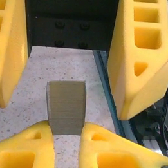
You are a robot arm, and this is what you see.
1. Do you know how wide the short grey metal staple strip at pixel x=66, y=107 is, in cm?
About 1.3 cm, judging by the image.
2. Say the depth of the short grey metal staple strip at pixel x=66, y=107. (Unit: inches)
Maybe 3.3 in.
